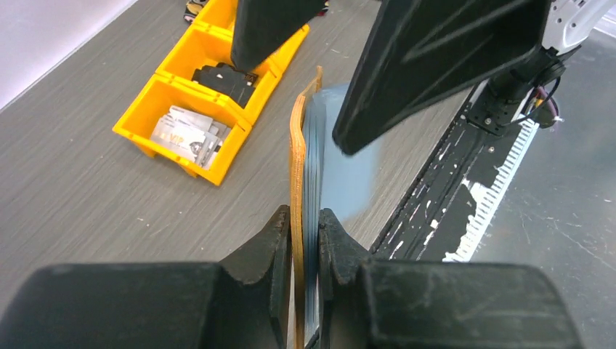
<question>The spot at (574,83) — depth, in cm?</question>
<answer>60.0 cm.</answer>
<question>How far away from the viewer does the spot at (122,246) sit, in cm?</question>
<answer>50.1 cm.</answer>
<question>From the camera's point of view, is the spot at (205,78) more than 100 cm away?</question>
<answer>No.</answer>
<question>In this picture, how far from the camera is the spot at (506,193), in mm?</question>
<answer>526 mm.</answer>
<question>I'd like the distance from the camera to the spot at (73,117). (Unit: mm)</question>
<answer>582 mm.</answer>
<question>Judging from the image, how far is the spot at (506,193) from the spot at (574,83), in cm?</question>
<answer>28.7 cm.</answer>
